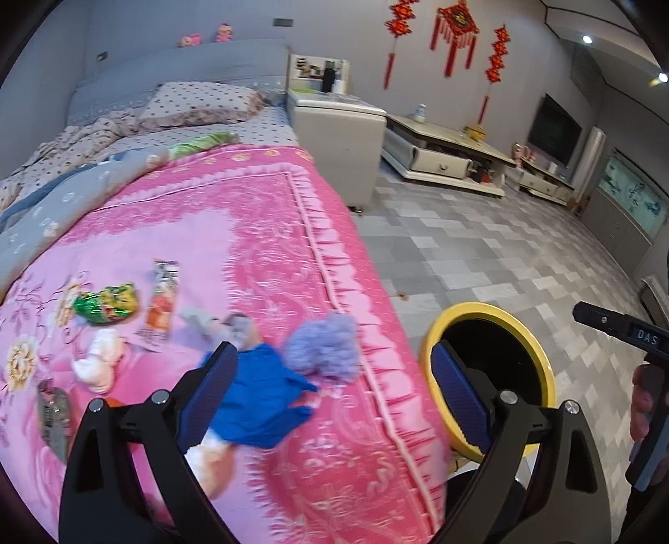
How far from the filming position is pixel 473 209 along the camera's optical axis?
6.053 feet

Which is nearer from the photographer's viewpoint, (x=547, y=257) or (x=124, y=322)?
(x=124, y=322)

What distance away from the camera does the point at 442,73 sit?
1.832 meters

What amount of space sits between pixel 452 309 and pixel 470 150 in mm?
2030

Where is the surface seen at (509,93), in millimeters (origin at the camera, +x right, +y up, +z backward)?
(2113, 2162, -1996)

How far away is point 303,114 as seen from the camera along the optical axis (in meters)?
1.004

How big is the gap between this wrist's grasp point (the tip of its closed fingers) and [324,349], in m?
0.077

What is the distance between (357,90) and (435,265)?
176.0 centimetres

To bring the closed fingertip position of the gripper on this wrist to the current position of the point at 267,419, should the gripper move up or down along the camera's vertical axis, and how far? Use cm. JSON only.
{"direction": "down", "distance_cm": 7.4}

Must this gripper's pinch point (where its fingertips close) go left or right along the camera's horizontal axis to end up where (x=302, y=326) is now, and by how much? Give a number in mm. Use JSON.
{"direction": "left", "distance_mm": 28}

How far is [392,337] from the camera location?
0.281 m

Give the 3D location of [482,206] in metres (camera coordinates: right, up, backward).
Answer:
(1.293, 0.577, -1.955)

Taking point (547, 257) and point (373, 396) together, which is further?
point (547, 257)

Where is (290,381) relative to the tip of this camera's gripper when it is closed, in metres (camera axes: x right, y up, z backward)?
(-0.035, -0.050, -0.054)

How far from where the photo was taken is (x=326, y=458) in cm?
16.3

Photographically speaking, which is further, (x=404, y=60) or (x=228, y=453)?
(x=404, y=60)

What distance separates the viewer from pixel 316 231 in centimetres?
39.4

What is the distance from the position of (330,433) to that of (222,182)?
0.515m

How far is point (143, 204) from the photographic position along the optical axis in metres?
0.434

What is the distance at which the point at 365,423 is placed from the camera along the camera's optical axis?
191 mm

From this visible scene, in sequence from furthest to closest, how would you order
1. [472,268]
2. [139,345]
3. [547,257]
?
[547,257] > [472,268] > [139,345]

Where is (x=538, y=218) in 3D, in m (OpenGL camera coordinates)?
(2.328, 0.615, -2.222)

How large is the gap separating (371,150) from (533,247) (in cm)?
154.8

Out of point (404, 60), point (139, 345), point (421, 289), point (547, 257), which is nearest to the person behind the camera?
point (139, 345)

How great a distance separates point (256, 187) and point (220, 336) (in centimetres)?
35.2

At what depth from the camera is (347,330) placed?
0.685 feet

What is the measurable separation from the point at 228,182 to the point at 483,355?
62.8cm
